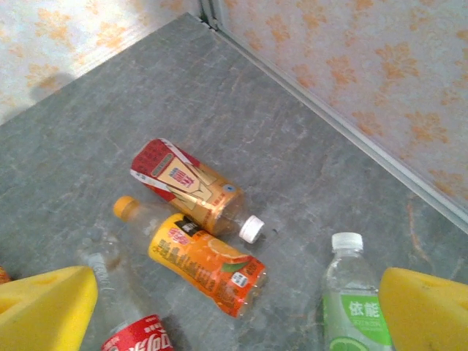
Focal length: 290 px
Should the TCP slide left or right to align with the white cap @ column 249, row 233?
right
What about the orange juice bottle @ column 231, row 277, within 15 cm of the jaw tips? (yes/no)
No.
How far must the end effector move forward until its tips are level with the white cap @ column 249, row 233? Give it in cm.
19.3
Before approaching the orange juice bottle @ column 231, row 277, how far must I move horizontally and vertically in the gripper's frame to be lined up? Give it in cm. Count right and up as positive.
-0.6, -14.7
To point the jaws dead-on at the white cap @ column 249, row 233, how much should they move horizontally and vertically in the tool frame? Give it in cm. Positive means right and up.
1.4, -13.1
